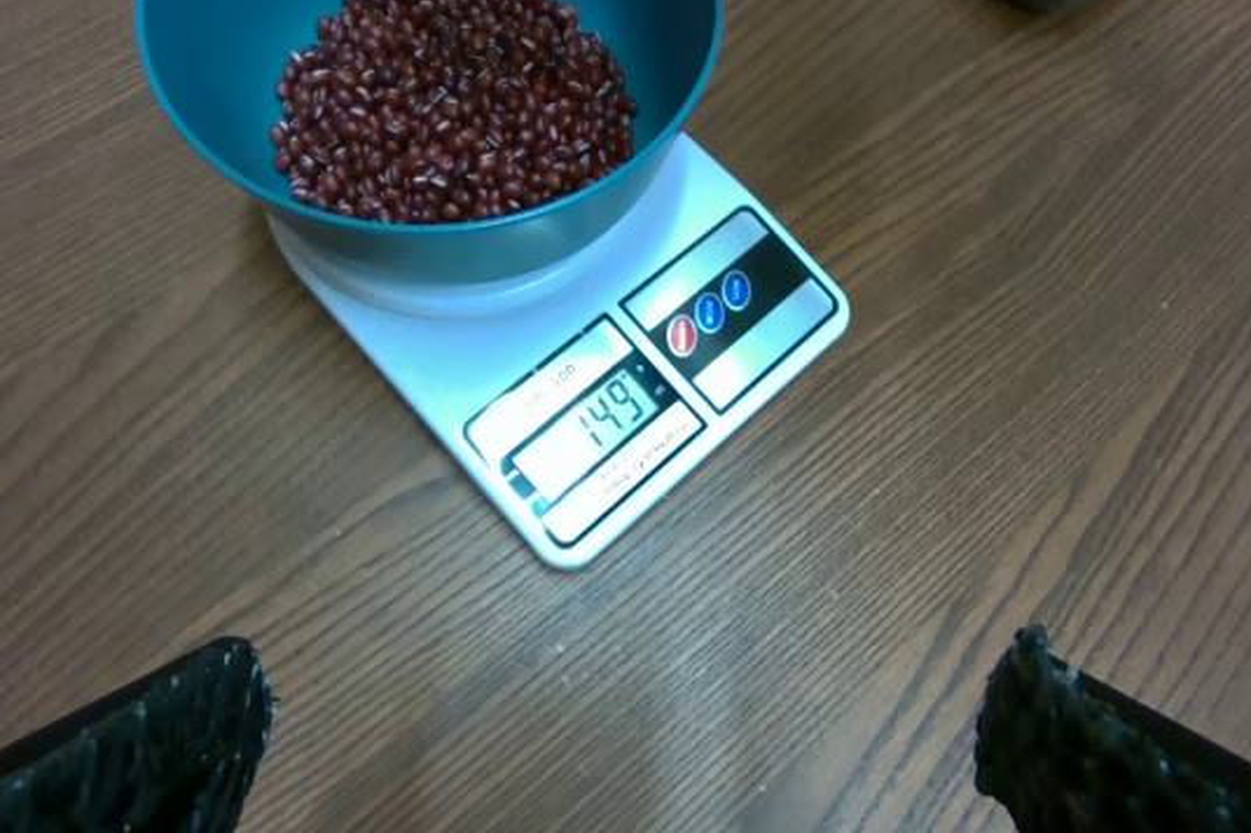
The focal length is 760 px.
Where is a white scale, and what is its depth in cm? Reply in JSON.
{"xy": [585, 368], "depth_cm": 27.1}
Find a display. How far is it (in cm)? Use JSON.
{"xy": [613, 410], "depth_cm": 26.9}
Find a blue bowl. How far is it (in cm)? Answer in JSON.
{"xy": [218, 36], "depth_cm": 24.0}
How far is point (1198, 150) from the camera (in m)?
0.350
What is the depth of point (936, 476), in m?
0.287
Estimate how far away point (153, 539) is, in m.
0.260
